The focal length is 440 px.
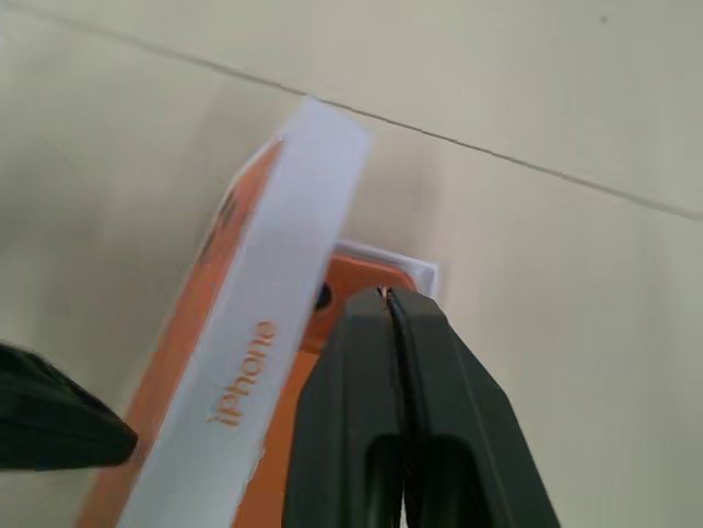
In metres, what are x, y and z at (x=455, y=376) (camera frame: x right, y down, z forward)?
(0.016, 0.017, 0.065)

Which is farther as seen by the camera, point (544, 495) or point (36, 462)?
point (36, 462)

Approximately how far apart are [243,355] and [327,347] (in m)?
0.043

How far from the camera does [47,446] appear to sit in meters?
0.115

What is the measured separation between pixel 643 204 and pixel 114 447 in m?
0.262

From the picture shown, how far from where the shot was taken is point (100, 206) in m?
0.217

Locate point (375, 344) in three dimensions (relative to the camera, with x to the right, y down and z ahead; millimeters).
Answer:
(5, 13, 69)

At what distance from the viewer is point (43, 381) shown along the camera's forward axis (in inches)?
4.85

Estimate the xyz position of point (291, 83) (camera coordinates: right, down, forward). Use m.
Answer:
(-0.030, -0.102, 0.243)

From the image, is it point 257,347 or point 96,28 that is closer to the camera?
point 257,347

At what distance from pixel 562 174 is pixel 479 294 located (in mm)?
86

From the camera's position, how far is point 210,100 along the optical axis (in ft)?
0.780

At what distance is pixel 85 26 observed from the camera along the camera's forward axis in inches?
9.75

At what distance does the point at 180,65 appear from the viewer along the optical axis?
0.244 metres

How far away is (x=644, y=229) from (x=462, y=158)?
10.1 cm

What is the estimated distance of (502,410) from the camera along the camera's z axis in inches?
2.45

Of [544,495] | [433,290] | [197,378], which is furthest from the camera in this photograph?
[433,290]

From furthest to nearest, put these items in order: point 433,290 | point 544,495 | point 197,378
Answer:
point 433,290 → point 197,378 → point 544,495

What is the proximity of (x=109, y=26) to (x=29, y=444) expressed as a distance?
235mm

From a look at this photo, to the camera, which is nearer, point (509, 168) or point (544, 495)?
point (544, 495)

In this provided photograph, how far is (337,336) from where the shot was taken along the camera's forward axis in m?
0.072

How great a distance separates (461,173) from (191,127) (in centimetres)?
14.7

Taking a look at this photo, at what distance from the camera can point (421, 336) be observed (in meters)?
0.070
